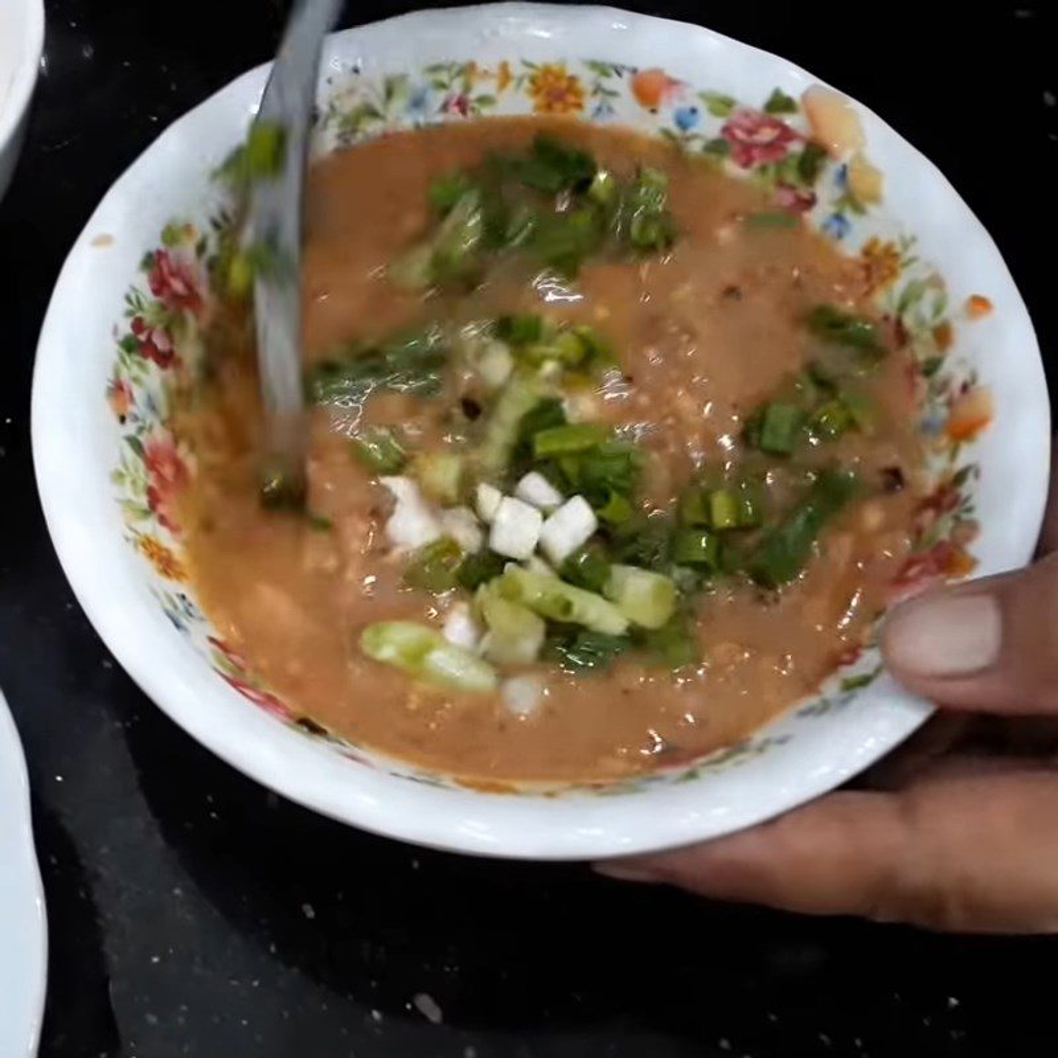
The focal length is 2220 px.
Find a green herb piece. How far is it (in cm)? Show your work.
Location: (382, 369)
Edge pixels: (307, 386), (447, 353)
Size in the image = √((447 − 307)² + (386 − 353)²) = 144 px
Real size ≈ 2.2 cm
Depth = focal length × real size / size in the image = 2220 × 2.2 / 144 = 33.9 cm
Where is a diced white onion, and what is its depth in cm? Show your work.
Location: (568, 529)
Edge pixels: (548, 557), (587, 501)
Size in the image = √((587 − 548)² + (557 − 501)²) = 68 px
Real size ≈ 1.0 cm
Depth = focal length × real size / size in the image = 2220 × 1.0 / 68 = 32.6 cm
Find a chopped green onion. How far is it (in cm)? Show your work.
Location: (426, 656)
Edge pixels: (363, 631), (496, 684)
Size in the image = √((496 − 363)² + (684 − 631)²) = 143 px
Real size ≈ 2.1 cm
Depth = focal length × real size / size in the image = 2220 × 2.1 / 143 = 32.6 cm
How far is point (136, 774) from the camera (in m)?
0.340
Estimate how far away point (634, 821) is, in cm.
29.4
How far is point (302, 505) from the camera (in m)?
0.332
